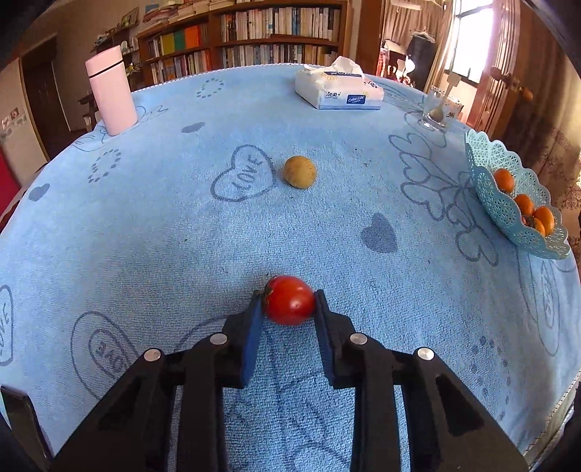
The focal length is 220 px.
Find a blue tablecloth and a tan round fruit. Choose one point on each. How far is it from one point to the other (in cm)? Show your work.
Blue tablecloth: pixel (145, 236), depth ≈ 14.8 cm
Tan round fruit: pixel (300, 171), depth ≈ 17.3 cm
Offset across the image ≈ 13.0 cm
Depth offset = 17.3 - 14.8 = 2.5 cm
Total distance = √(offset across the image² + depth offset²) = √(13.0² + 2.5²) = 13.2 cm
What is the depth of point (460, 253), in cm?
15.1
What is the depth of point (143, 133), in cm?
24.1
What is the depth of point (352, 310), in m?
0.125
